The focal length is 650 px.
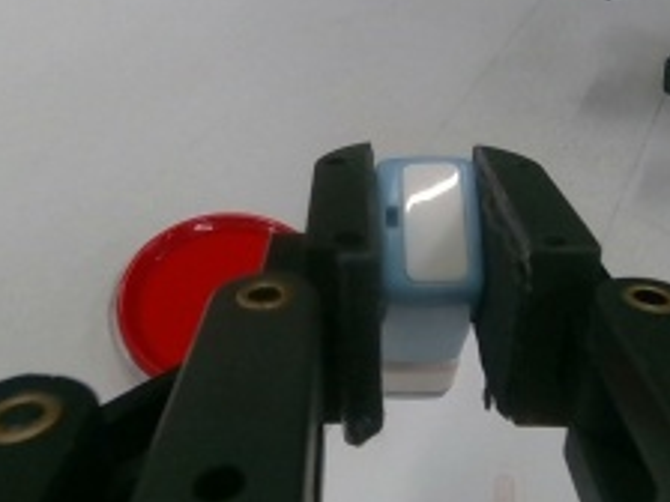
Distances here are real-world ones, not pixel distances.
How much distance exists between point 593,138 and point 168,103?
210 millimetres

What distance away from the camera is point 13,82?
0.306m

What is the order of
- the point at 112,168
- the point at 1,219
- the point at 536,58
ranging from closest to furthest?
the point at 1,219 → the point at 112,168 → the point at 536,58

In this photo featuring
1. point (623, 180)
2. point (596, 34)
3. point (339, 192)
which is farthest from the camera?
point (596, 34)

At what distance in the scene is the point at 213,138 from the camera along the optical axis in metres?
0.297

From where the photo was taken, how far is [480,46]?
36.6 centimetres

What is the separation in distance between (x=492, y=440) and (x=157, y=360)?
11.5cm

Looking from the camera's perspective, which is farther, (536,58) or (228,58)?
(536,58)

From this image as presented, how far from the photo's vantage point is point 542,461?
0.705 feet

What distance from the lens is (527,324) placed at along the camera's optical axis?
0.085 metres

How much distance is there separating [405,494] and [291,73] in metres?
0.215

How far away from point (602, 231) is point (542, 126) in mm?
70

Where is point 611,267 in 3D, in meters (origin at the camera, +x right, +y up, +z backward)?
(0.119, -0.007, -0.272)

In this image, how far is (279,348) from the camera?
0.070 m

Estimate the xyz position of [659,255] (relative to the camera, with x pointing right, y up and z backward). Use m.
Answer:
(0.145, -0.002, -0.280)

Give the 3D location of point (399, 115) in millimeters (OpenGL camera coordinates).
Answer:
(32, 67, -321)

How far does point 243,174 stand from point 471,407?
137 millimetres

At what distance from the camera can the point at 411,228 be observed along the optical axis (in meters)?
0.105

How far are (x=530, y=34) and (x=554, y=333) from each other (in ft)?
1.109

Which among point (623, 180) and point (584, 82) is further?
point (584, 82)

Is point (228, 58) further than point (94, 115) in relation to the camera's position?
Yes

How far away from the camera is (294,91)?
0.323m

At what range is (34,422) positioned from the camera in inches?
2.48
